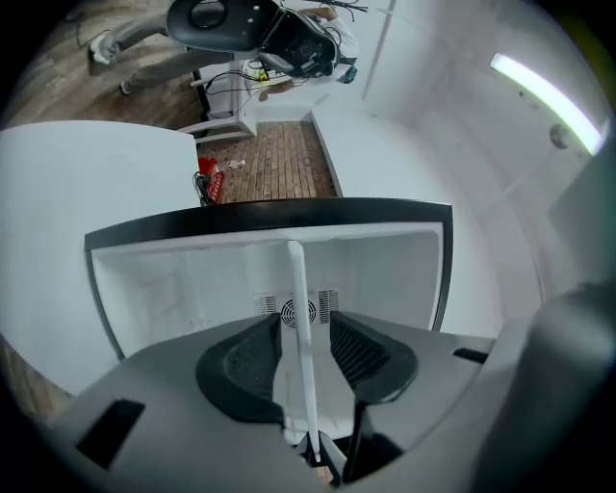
how far away is the surface at [430, 295] from the camera in this shot
A) 134 mm
B) 79 mm
C) 383 mm
D) 227 mm
A

Depth-wise, which is further back, the surface at [416, 215] or the surface at [283, 124]?
A) the surface at [283, 124]
B) the surface at [416, 215]
A

Distance, the surface at [282, 275] to the surface at [430, 295]?
A) 161 mm
B) 267 mm
B

Length of the straight line joining the surface at [372, 218] and the surface at [283, 124]?
A) 2191 mm
B) 6900 mm
C) 4708 mm
D) 3212 mm
A

